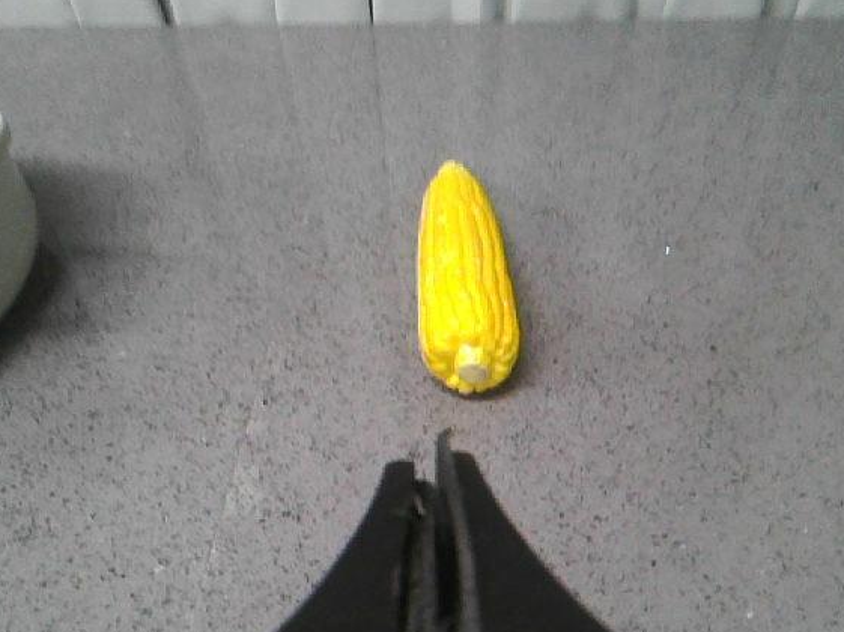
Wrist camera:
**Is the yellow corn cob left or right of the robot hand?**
It's right for the yellow corn cob.

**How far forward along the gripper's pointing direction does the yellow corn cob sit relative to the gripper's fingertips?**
238 millimeters forward.

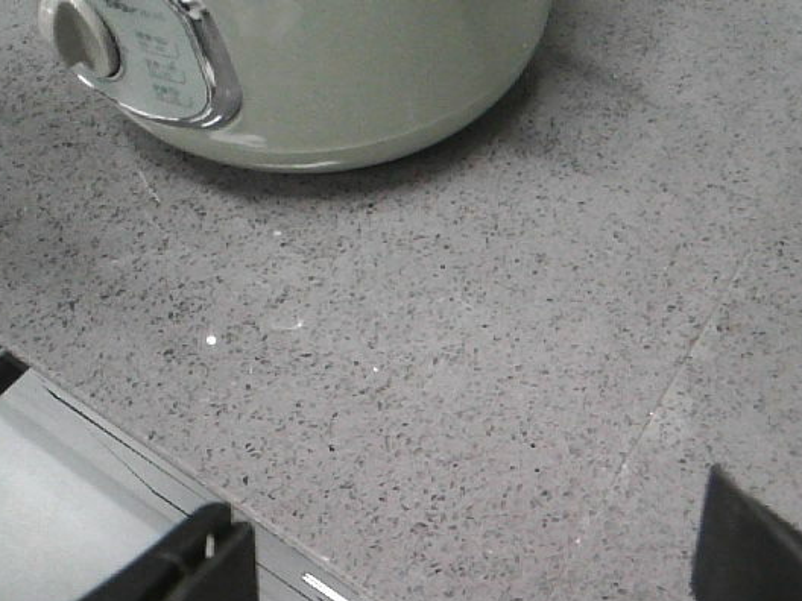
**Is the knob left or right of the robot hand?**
It's left for the knob.

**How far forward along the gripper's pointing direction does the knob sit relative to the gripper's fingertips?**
222 millimeters forward.

